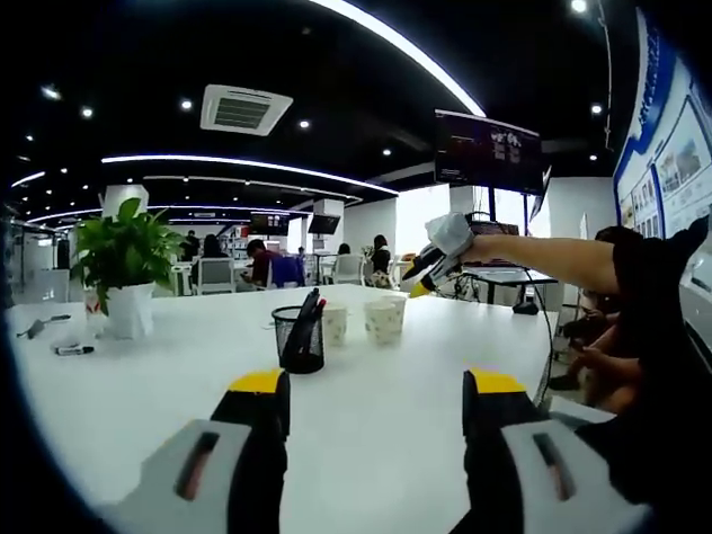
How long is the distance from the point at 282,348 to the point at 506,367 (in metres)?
0.391

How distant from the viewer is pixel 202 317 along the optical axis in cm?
63.3

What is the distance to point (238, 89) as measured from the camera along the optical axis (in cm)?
159.3

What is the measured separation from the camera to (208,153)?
3.176m

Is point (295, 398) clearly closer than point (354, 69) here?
Yes

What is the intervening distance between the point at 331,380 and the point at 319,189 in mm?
5445

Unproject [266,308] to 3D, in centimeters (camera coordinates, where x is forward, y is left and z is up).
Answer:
(80.7, 32.4, -14.6)

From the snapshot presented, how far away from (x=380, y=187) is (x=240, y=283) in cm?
385.2

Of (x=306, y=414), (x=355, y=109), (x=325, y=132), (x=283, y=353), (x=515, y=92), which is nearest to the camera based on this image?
(x=306, y=414)

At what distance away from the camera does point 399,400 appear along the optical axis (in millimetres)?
282

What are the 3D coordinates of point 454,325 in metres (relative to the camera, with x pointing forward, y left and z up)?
(0.605, -0.271, -0.160)

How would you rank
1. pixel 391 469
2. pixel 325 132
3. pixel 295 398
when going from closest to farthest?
pixel 391 469 < pixel 295 398 < pixel 325 132

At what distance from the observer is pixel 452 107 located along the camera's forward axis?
2431 mm

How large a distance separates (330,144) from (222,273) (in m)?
2.745

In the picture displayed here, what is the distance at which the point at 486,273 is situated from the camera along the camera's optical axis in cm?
90.6

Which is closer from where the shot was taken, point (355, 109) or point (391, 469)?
point (391, 469)

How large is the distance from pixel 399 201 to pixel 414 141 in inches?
80.11

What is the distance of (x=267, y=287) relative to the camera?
8.625ft

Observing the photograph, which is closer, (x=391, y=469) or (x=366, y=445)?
(x=391, y=469)

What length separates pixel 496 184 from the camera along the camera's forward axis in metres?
0.915

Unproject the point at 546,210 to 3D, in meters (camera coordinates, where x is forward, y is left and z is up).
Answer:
(3.351, -3.599, 1.108)

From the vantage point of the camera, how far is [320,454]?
7.16 inches

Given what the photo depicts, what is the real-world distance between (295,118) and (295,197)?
9.756ft
